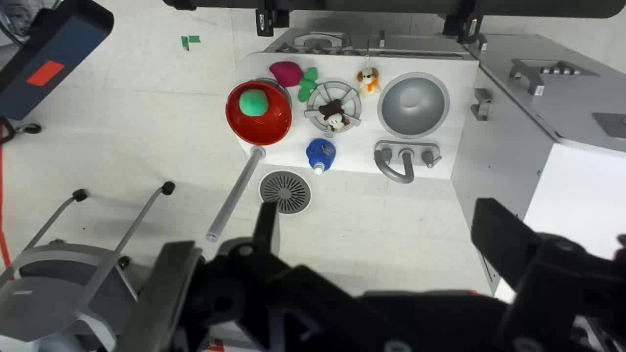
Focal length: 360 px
the sink at pixel [413, 107] ↔ pixel [164, 52] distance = 3 feet
lens-to-toy at pixel [332, 109] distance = 3 feet
camera depth of pixel [164, 52] = 5 feet
est. distance the toy at pixel [332, 109] to pixel [155, 23] = 3 feet
pixel [101, 183] behind pixel [371, 119] (depth) = 3 feet
straight-line distance pixel [295, 187] to pixel [268, 43] = 2 feet
